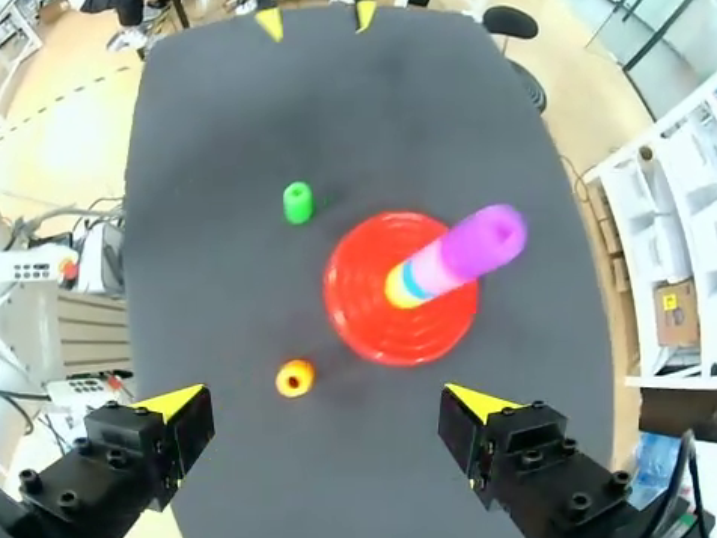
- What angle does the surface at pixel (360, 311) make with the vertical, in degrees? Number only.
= 86
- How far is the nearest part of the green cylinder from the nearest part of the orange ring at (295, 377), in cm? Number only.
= 14.8
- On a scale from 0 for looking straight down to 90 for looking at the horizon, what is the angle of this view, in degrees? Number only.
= 13
